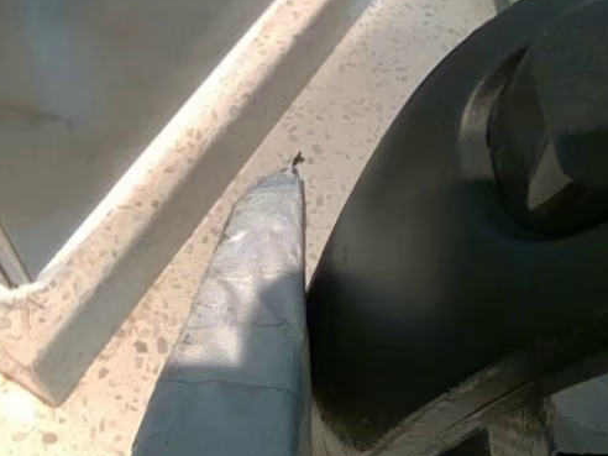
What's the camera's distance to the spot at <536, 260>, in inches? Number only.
3.0

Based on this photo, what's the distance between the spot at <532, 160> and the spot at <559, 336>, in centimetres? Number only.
1.7

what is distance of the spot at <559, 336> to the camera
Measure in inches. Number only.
2.8

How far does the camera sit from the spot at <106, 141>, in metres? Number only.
0.236

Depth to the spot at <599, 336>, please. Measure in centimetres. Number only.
7.0

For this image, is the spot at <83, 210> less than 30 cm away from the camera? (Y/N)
Y

